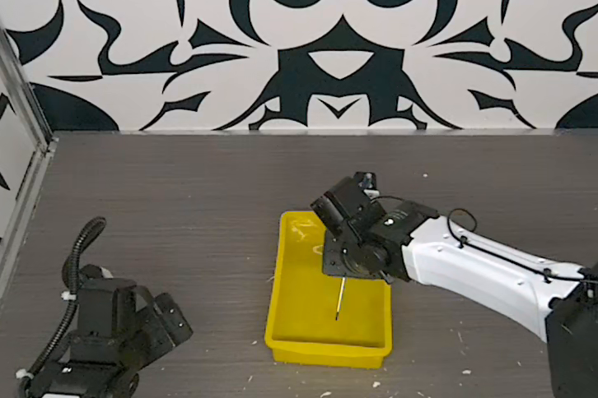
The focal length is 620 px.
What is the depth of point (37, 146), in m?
1.28
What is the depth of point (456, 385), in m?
0.91
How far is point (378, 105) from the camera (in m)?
1.24
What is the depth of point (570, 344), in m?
0.51
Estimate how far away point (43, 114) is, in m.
1.24
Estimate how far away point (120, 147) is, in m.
1.27
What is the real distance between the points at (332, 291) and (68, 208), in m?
0.61
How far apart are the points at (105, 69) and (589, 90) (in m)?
0.93
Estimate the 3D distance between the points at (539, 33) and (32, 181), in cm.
100.0
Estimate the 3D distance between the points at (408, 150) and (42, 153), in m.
0.74
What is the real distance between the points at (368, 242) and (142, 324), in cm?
30.7
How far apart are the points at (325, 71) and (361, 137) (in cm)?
15.5
